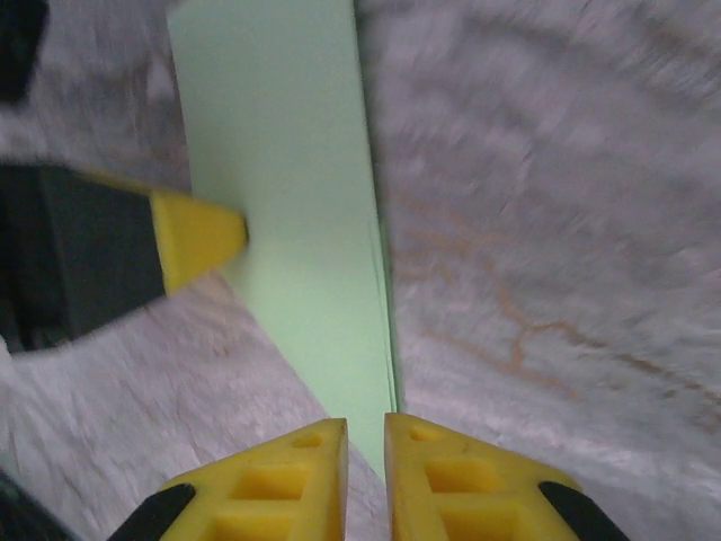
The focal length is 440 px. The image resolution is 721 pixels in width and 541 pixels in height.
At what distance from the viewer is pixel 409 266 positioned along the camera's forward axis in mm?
141

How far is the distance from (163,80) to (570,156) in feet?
0.58

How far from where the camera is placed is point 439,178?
0.13 m

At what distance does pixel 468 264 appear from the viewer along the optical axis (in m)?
0.13

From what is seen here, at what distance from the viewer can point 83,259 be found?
0.463 feet

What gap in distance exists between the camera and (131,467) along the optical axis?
0.26m

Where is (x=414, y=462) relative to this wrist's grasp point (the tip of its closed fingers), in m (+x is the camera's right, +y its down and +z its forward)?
(0.007, -0.005, -0.023)

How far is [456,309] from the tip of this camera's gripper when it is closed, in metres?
0.06

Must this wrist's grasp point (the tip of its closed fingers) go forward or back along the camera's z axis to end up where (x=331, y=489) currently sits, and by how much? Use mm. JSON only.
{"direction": "back", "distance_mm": 29}

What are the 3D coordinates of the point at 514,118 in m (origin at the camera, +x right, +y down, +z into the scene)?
(0.041, -0.041, 0.118)

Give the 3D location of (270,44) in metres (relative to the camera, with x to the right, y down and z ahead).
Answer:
(-0.034, -0.084, 0.162)

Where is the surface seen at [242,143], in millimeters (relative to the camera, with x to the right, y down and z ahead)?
(-48, -51, 176)

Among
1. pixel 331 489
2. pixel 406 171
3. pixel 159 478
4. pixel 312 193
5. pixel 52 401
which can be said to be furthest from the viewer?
pixel 52 401

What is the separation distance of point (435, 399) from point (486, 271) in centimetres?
4.6

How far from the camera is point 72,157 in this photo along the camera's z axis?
0.26 metres

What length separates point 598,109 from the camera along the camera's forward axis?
0.350 ft

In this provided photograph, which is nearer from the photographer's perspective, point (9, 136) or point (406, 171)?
point (406, 171)

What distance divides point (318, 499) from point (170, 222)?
0.379ft

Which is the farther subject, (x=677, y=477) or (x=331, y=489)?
(x=677, y=477)

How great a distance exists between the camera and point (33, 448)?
0.35 meters

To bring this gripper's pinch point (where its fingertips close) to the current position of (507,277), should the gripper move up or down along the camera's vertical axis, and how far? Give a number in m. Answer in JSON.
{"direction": "up", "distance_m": 0.033}

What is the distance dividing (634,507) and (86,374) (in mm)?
300

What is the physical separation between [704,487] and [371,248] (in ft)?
0.35

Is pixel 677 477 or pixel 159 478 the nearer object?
pixel 677 477

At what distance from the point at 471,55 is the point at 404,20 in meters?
0.03

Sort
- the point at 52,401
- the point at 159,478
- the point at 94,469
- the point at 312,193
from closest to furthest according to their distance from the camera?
the point at 312,193, the point at 159,478, the point at 94,469, the point at 52,401

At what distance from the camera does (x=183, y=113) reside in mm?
195
